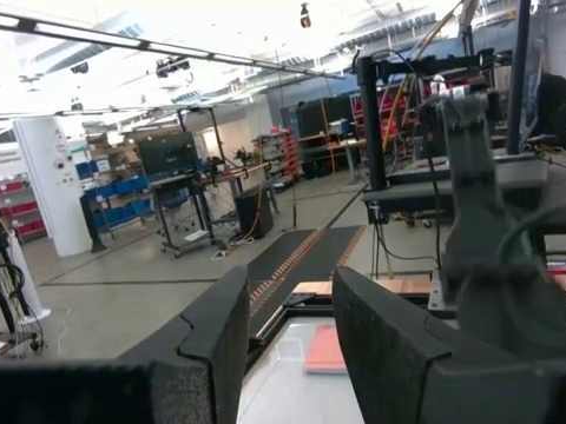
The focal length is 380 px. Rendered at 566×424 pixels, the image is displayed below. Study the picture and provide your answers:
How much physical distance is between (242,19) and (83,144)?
2.736 m

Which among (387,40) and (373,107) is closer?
(373,107)

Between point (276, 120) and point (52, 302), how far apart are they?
3.681 metres

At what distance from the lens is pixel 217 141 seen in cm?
515.7

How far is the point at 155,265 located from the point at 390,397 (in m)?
4.436

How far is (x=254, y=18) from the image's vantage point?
4948mm

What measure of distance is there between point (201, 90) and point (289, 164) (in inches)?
64.65

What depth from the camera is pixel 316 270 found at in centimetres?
310.3

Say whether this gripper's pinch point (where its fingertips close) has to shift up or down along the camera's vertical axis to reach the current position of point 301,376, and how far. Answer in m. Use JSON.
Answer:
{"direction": "down", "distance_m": 0.247}

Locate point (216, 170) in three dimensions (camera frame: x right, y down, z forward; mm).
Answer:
(-859, -534, 4845)

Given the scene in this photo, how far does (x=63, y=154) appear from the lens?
482.5 cm

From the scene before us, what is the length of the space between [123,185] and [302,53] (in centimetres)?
304.0

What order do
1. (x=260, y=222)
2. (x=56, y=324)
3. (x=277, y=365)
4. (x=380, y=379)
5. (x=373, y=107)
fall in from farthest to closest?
(x=260, y=222) → (x=56, y=324) → (x=373, y=107) → (x=277, y=365) → (x=380, y=379)

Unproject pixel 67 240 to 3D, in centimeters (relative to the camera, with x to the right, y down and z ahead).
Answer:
(-287.2, 38.5, 487.9)

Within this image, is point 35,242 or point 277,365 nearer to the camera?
point 277,365

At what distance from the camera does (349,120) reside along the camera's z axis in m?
5.449

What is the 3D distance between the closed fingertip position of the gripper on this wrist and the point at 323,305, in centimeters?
74.5

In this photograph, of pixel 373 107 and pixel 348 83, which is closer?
pixel 373 107

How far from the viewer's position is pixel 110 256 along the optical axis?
5.017 m

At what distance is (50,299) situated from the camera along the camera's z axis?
12.312 feet

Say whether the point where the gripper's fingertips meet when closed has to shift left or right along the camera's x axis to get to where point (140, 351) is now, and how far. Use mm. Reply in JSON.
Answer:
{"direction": "left", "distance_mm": 25}

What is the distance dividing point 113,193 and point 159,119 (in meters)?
1.267

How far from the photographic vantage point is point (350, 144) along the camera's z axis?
5.291 m

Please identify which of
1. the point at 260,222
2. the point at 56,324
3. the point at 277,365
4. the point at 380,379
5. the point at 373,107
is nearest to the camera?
the point at 380,379

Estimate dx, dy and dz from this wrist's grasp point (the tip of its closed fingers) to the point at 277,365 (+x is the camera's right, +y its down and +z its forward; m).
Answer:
(-0.013, 0.248, 0.551)

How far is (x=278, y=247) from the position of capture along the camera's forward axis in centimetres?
387.1

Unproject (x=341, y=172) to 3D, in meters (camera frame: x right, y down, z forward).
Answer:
(0.829, -0.568, 5.586)
